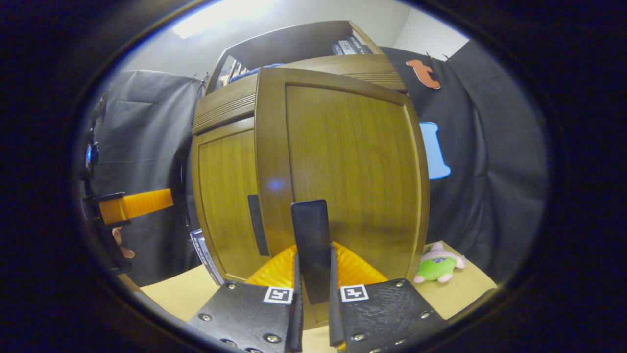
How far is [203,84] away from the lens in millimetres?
711

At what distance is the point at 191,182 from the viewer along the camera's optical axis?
61.8 cm

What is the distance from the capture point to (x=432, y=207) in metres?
0.580

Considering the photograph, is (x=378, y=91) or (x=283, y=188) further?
(x=378, y=91)

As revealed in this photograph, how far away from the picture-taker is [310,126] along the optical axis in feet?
0.565

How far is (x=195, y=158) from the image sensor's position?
1.108 feet

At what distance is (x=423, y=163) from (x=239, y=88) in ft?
1.503

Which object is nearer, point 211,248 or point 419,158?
point 419,158

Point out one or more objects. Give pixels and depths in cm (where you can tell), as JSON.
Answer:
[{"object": "flat box", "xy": [203, 255], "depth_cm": 36.9}, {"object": "table", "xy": [460, 294]}, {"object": "plush toy", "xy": [438, 269]}]

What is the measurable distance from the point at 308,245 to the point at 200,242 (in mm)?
456

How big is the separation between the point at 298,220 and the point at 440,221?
0.807 m

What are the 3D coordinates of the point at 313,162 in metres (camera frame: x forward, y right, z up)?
(0.173, 0.000, 0.022)

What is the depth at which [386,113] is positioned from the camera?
0.208 meters

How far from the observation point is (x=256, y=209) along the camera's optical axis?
27.6 cm

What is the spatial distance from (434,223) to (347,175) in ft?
2.353

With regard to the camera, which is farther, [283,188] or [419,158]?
[419,158]

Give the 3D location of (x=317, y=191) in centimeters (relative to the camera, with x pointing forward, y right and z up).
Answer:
(17.4, 0.4, -1.5)

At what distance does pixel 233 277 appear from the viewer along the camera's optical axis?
1.147 ft
